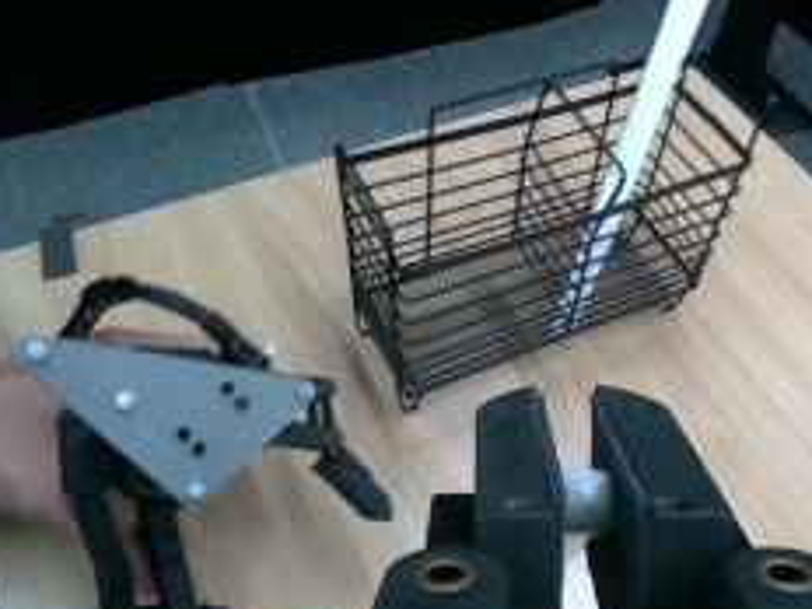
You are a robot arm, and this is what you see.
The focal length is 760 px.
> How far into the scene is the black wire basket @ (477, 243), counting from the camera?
52.4 cm
